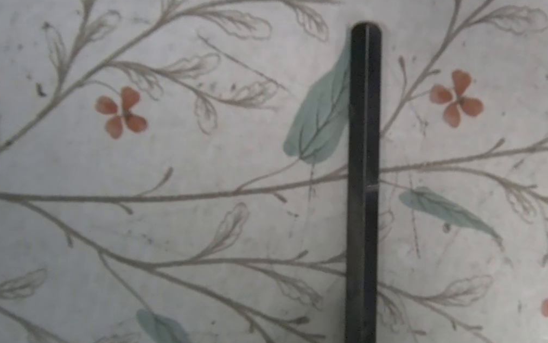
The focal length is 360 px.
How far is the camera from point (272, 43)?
0.343 feet

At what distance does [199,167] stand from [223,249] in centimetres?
2.1

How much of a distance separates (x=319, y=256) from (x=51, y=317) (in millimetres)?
69

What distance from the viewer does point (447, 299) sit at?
8.8 centimetres

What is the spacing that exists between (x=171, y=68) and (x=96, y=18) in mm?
21

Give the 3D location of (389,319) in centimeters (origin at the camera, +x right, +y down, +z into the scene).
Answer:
(3.1, 3.7, 9.0)

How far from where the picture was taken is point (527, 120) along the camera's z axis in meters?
0.092

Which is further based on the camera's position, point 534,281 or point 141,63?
point 141,63

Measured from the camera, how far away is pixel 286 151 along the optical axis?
0.328ft

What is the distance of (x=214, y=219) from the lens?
0.100m

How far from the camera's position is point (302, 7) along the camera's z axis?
0.105 m

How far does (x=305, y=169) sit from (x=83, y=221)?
0.057 m

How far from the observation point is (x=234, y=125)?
10.3 centimetres

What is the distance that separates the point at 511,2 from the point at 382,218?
0.218 feet

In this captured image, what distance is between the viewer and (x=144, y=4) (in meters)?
0.110

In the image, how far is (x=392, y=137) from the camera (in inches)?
3.81

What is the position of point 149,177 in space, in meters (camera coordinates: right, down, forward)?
(-0.030, 0.002, 0.104)

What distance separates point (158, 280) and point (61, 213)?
0.028 m

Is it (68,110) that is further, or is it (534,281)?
(68,110)

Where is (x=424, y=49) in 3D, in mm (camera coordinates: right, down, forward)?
(41, -31, 99)
